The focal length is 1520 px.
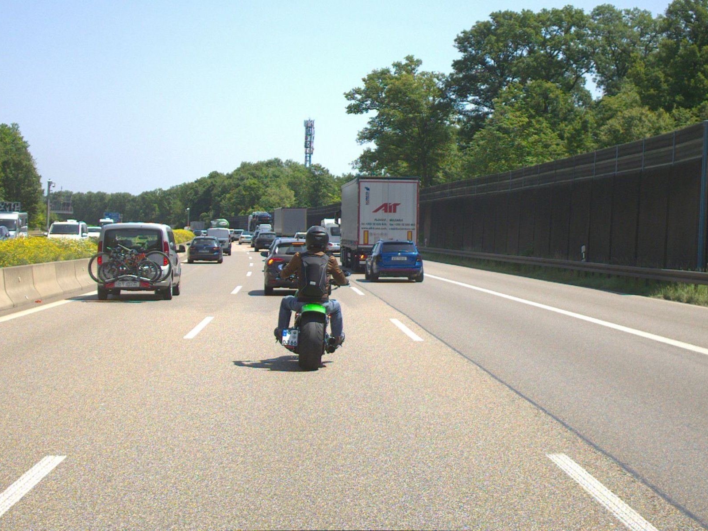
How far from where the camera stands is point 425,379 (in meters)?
16.3

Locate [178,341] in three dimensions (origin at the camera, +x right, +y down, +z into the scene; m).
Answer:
(-2.48, 1.07, 21.50)

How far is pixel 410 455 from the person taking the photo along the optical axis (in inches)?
416

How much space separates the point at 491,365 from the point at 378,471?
8.50 meters

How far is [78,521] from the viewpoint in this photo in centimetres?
806

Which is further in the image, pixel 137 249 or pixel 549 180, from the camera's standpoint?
pixel 549 180

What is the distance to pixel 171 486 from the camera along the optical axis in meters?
9.07

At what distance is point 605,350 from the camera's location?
20438 millimetres

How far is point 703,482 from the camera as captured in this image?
9.57 metres

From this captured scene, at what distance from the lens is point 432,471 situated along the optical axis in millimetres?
9859

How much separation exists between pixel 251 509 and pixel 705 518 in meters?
2.49

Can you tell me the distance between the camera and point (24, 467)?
9.85 metres

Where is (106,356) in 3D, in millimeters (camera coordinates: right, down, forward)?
(-3049, 1113, 18652)

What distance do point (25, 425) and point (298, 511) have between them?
4.33 m

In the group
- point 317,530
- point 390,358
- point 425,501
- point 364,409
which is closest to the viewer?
point 317,530

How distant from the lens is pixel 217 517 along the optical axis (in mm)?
8232

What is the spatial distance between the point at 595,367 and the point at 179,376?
5.12m

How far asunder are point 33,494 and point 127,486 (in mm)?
585

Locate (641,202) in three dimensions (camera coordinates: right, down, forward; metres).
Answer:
(9.94, -2.15, 52.50)

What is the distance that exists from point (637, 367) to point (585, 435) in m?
6.45

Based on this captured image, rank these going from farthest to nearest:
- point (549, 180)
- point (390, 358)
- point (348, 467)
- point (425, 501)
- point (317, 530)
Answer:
point (549, 180) → point (390, 358) → point (348, 467) → point (425, 501) → point (317, 530)

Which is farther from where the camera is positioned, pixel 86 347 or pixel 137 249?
pixel 137 249
